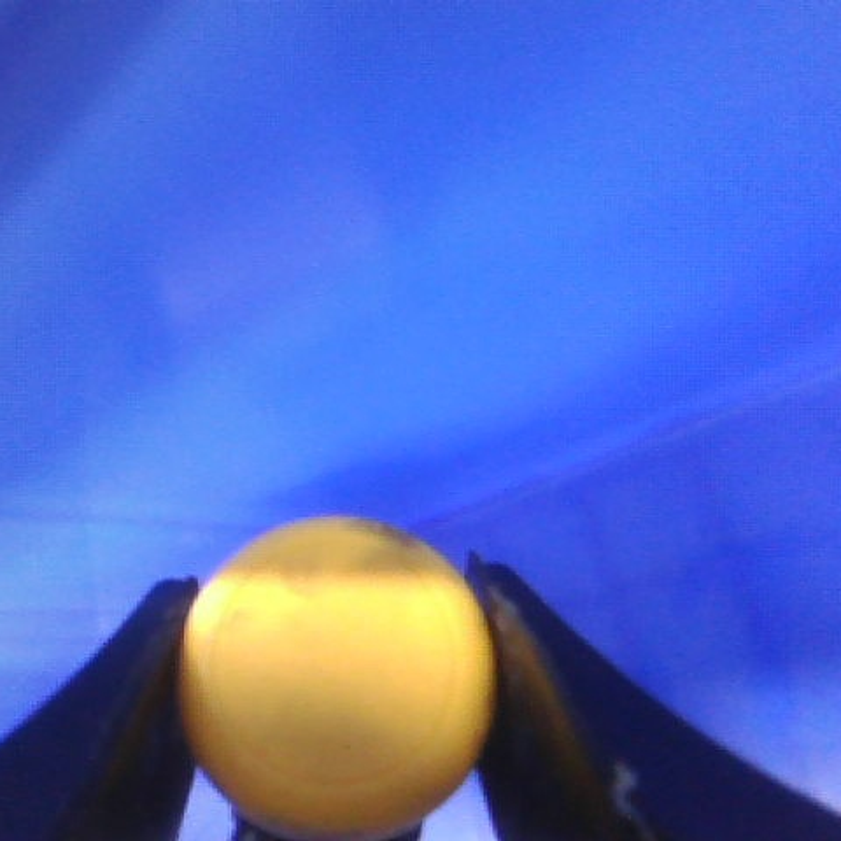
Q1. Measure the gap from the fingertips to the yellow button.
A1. 23 millimetres

